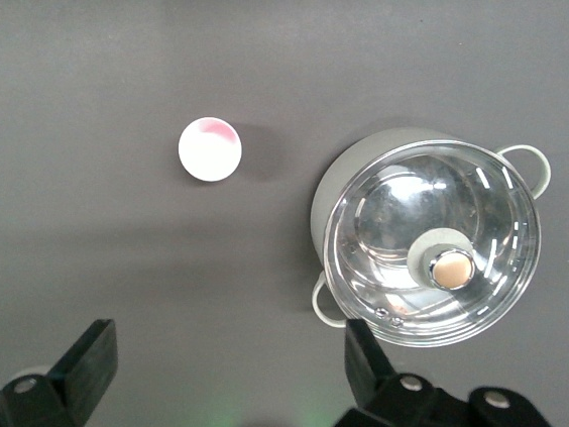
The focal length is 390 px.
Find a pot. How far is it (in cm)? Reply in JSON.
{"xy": [466, 209], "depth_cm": 51.1}
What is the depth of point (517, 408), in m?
0.092
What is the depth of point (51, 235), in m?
0.592
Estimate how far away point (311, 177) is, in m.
0.556
